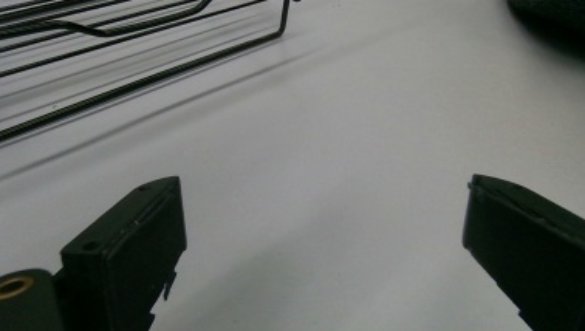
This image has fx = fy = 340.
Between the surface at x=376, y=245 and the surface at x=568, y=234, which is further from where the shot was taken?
the surface at x=376, y=245
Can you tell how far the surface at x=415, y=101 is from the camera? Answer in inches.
8.7 inches
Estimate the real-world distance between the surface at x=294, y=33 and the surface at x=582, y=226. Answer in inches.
8.9 inches
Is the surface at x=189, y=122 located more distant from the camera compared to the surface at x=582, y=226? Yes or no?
yes
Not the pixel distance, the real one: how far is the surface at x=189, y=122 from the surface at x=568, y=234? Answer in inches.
6.7 inches
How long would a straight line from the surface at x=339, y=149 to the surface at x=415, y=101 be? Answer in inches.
2.8 inches
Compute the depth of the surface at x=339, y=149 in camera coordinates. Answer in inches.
7.4 inches
